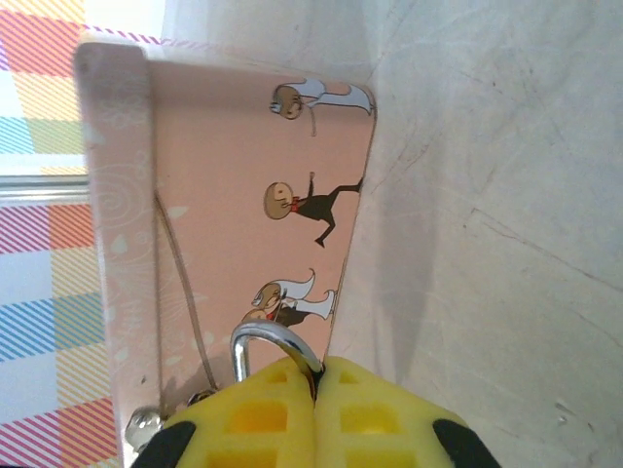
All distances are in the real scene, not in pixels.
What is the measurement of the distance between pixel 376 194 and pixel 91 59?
9.0cm

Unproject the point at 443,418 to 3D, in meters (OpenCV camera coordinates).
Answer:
(0.023, 0.031, 0.064)

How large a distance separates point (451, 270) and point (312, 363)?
0.048m

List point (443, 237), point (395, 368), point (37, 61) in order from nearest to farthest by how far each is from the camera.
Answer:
1. point (443, 237)
2. point (395, 368)
3. point (37, 61)

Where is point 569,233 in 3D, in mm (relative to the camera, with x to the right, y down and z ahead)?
(54, 0, 78)

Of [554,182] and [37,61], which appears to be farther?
[37,61]

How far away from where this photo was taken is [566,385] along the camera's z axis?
0.268 ft

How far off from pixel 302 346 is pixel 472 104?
73mm

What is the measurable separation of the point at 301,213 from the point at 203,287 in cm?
3.9

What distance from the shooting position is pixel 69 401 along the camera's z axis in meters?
0.578

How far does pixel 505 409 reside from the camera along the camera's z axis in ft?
0.311

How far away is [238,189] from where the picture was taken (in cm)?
11.2

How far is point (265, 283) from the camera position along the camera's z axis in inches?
5.20

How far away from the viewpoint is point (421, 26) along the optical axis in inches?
4.25

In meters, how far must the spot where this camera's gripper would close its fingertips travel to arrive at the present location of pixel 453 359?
0.043

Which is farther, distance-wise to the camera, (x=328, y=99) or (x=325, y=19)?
(x=325, y=19)

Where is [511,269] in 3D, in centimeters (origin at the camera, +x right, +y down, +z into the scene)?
(4.9, 0.8, 9.1)

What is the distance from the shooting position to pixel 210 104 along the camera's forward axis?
0.100m

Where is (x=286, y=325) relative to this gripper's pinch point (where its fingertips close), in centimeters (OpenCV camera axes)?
(-0.9, -0.1, 5.4)

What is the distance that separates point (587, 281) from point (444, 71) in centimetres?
6.2

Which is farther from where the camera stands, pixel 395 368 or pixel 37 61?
pixel 37 61

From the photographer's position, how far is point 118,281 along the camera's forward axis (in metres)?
0.105

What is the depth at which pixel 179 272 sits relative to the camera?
0.113m

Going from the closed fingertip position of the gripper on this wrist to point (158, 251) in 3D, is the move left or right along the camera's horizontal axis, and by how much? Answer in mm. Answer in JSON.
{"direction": "left", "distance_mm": 43}

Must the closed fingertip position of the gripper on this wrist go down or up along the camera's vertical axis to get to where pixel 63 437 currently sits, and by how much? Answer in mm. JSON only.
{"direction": "down", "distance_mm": 262}

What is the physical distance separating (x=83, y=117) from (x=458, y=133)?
3.63 inches

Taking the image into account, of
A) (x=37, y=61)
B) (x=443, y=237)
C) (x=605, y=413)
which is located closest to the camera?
(x=605, y=413)
